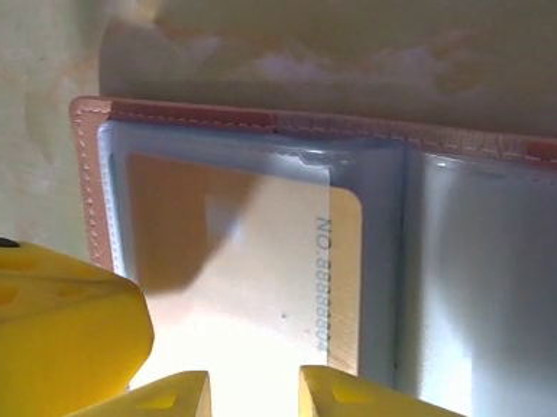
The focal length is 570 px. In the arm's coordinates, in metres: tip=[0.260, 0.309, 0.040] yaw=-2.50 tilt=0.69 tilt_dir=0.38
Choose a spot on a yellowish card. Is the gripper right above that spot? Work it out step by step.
Yellowish card: at (255, 261)
Going straight down, the gripper lands at: (306, 352)
Error right in the picture: about -0.011 m
Error up in the picture: about 0.016 m
Picture right, in the arm's axes = (cos(yaw), sin(yaw)) = (cos(-2.50), sin(-2.50)) = (-0.801, -0.598)
Picture up, in the arm's axes = (-sin(yaw), cos(yaw)) = (0.598, -0.801)
Move = error right * picture right + error up * picture up = -0.011 * (-0.801, -0.598) + 0.016 * (0.598, -0.801) = (0.018, -0.006) m
New position = tip + move = (0.260, 0.309) + (0.018, -0.006) = (0.278, 0.303) m
Distance to move = sqrt(0.018^2 + (-0.006)^2) = 0.019 m
Lined up (within 0.02 m)? 0.019 < 0.02, so yes
